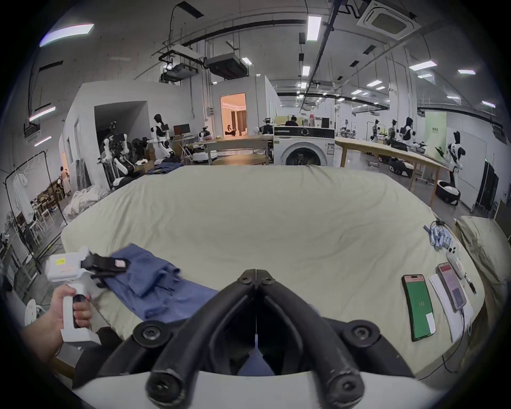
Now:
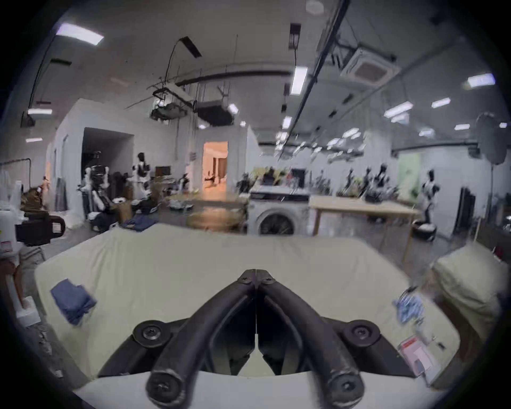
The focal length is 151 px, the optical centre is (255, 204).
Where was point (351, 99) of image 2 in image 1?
[372, 50]
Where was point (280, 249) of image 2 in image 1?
[308, 173]
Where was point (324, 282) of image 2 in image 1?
[354, 199]
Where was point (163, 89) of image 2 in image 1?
[169, 52]
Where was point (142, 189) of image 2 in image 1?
[163, 148]
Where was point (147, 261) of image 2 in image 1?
[174, 190]
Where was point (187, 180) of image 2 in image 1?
[207, 133]
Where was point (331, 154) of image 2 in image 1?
[355, 105]
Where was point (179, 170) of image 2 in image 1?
[198, 126]
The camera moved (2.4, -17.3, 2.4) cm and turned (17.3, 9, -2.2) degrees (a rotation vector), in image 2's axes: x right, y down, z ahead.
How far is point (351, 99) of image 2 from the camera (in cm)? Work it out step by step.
Match in image 1: (372, 50)
Lens distortion: too large to triangulate
Estimated depth ≈ 539.0 cm
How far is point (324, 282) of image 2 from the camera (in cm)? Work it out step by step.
Match in image 1: (354, 199)
Lens distortion: too large to triangulate
Estimated depth ≈ 55.6 cm
